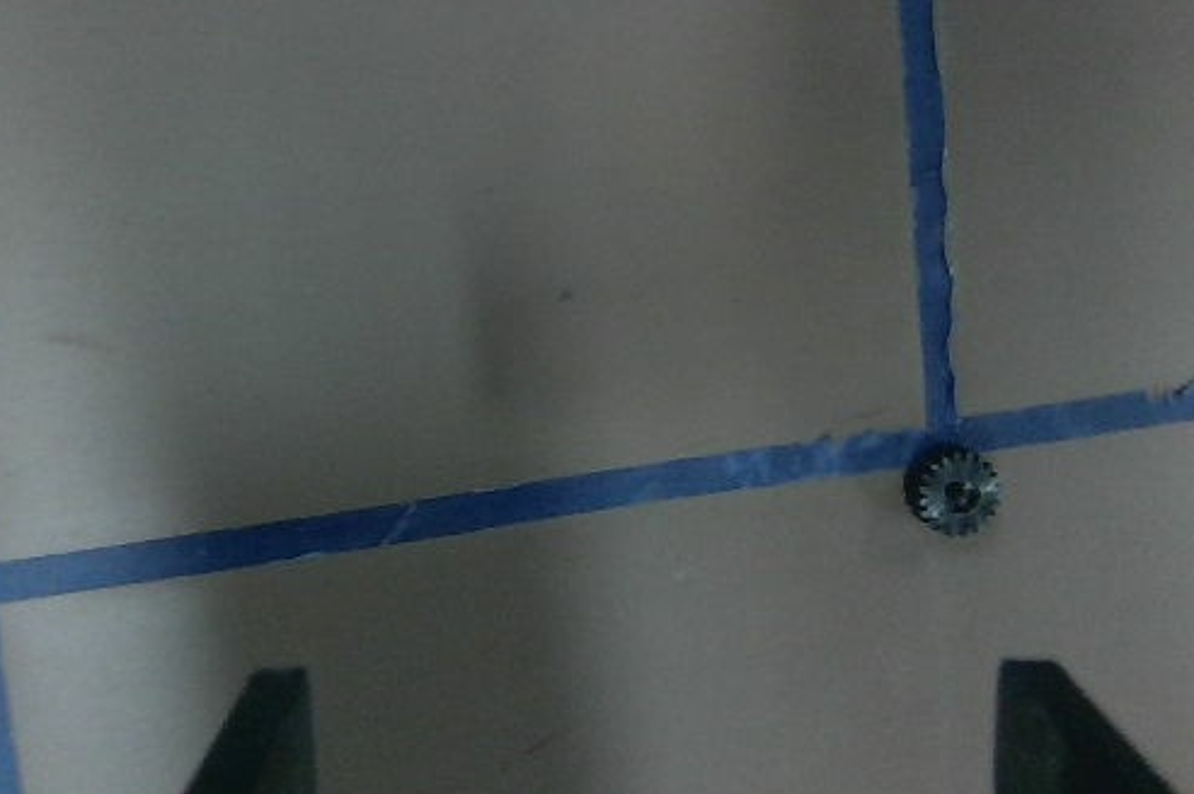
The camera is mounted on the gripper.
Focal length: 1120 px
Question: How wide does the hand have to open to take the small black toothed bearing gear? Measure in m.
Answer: 0.024 m

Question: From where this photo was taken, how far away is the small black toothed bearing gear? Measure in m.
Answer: 0.275 m

